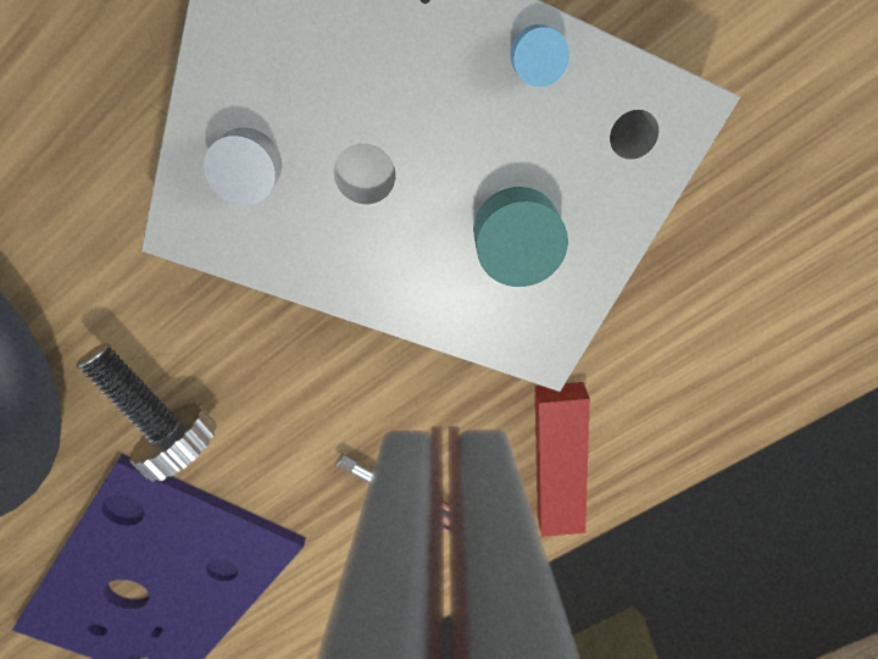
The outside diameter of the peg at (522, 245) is 3.9 cm.
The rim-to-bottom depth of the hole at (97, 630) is 0.8 cm.
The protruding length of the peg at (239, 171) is 1.5 cm.
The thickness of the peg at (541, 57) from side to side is 2.1 cm.
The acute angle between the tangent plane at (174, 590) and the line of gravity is 90°.
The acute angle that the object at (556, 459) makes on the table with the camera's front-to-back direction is 3°.
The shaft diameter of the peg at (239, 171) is 2.8 cm.
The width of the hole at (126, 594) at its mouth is 3.2 cm.
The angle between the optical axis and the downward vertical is 30°.
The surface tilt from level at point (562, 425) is 0°.
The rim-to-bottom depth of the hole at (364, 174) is 0.9 cm.
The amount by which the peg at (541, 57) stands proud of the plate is 1.2 cm.
